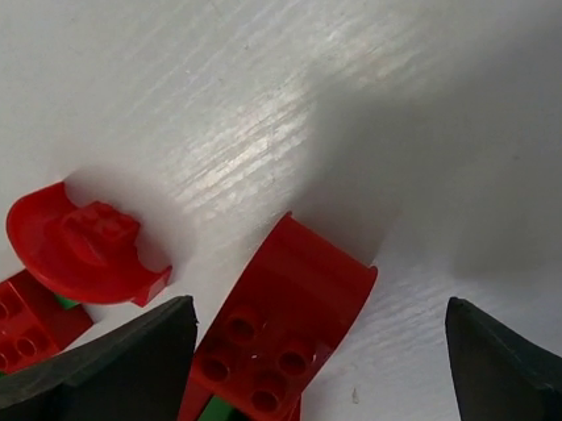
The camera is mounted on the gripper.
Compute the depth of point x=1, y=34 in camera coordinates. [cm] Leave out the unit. 17.8
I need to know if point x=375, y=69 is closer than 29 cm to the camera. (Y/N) Y.
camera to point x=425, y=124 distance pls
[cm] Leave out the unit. 14.5
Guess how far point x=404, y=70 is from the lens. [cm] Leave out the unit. 14.3
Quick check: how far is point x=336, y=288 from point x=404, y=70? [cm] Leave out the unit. 6.3
